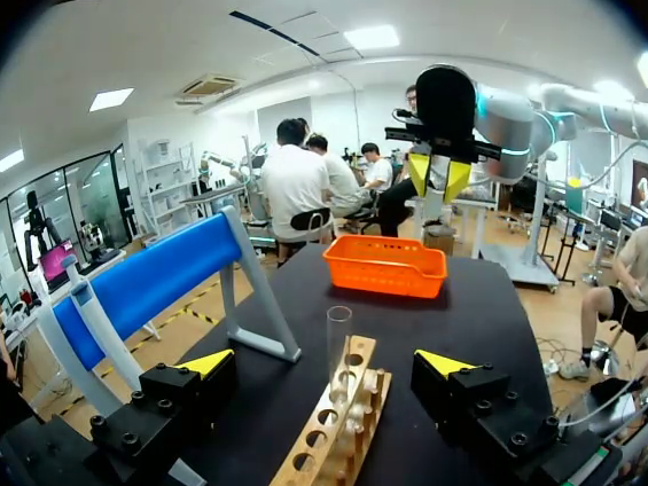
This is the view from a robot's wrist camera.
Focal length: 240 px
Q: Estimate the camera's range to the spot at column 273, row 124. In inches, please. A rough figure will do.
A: 224 in
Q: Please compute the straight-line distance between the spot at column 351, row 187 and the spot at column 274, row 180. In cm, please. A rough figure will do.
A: 91 cm
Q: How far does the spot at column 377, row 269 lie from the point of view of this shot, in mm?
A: 535 mm
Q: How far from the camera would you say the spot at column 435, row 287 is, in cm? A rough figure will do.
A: 50 cm
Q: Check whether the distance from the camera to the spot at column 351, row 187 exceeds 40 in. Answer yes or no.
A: yes
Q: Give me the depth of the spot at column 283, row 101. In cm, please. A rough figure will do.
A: 523 cm
